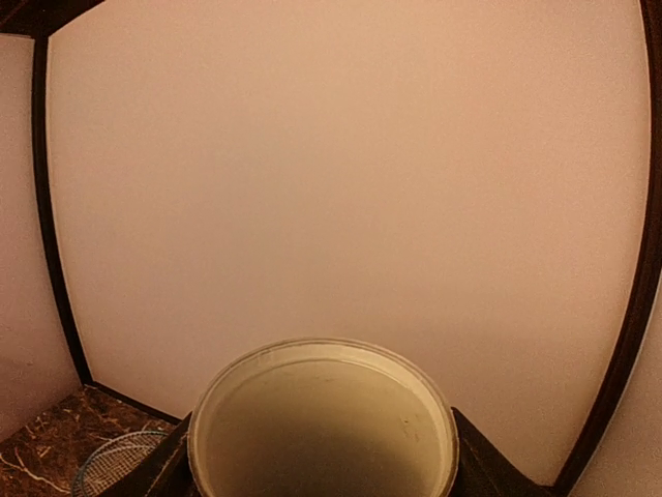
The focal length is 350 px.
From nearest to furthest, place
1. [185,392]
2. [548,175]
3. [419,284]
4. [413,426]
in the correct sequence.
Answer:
[413,426] → [548,175] → [419,284] → [185,392]

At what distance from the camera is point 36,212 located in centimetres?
69.1

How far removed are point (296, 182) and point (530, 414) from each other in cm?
52.6

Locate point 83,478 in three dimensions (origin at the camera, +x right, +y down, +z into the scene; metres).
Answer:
(-0.461, 0.443, 0.478)

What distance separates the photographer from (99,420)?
661mm

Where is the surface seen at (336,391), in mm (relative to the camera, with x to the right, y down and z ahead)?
(5, 43, 101)

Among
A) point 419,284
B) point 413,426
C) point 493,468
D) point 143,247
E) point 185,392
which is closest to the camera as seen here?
point 493,468

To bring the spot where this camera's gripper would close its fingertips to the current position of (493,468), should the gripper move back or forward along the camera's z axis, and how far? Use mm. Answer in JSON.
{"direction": "back", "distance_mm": 32}

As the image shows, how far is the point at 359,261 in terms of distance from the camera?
50.1 centimetres

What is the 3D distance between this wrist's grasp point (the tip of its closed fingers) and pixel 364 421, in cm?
1.3

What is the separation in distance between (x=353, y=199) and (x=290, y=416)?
405 millimetres

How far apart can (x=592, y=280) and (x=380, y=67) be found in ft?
1.365

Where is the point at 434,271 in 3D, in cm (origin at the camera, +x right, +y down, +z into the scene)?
(15.5, 3.1, 47.0)

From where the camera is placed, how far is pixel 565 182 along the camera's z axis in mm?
383

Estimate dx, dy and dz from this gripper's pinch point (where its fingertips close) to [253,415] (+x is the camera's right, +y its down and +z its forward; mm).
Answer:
(-20, -3, 1)

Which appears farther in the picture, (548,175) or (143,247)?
(143,247)

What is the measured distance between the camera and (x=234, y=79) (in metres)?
0.496

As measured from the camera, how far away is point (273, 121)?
0.493 meters

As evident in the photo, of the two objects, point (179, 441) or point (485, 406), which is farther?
point (485, 406)

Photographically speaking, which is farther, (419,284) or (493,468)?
(419,284)

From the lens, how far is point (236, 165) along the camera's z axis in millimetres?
527

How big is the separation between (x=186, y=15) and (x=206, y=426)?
25.37 inches

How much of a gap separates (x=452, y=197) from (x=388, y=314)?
19.0 centimetres

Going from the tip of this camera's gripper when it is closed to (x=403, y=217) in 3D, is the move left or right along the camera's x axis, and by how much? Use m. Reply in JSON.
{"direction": "right", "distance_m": 0.110}

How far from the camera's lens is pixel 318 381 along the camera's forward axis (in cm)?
10.1

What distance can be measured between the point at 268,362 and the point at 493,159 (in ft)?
1.370

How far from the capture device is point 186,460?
3.06 inches
